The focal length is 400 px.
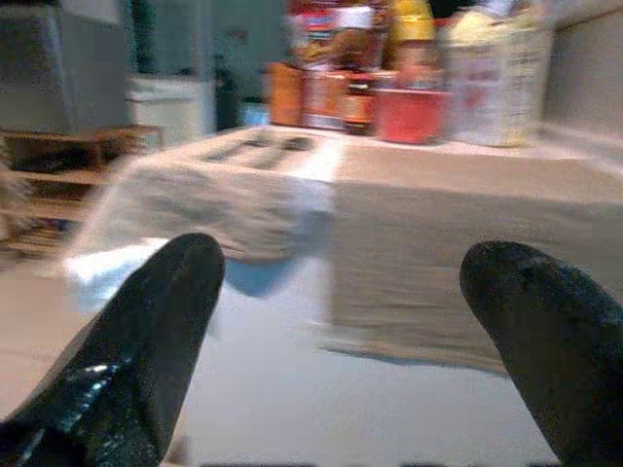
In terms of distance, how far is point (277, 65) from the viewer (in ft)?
2.580

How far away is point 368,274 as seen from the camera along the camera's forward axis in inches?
16.18

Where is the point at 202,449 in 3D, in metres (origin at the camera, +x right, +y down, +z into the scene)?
(-0.164, 0.333, 0.589)

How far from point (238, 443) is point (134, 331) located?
589 mm

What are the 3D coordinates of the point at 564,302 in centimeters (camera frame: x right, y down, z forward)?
(4.4, 1.3, 6.8)

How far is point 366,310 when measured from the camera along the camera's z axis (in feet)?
1.416

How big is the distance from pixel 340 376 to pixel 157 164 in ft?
1.054

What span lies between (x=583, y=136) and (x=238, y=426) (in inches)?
26.10

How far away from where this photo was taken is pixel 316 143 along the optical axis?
1.890ft

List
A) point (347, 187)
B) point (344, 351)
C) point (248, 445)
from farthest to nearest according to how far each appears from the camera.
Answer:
1. point (248, 445)
2. point (344, 351)
3. point (347, 187)

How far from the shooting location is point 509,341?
84mm

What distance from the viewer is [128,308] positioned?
65 mm

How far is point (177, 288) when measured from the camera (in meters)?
0.073

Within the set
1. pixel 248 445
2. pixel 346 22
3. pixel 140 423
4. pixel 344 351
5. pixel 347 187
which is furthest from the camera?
pixel 346 22

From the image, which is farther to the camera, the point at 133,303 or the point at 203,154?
the point at 203,154

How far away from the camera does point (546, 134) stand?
0.704 meters

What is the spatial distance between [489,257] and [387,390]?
43.2 cm

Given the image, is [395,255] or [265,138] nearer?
[395,255]

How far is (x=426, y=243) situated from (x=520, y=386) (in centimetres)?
31.0

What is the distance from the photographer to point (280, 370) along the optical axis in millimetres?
496

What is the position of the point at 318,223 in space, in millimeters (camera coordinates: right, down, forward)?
(7, -5, 400)

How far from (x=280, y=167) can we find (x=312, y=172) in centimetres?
3.4

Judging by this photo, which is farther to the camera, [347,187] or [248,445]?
[248,445]
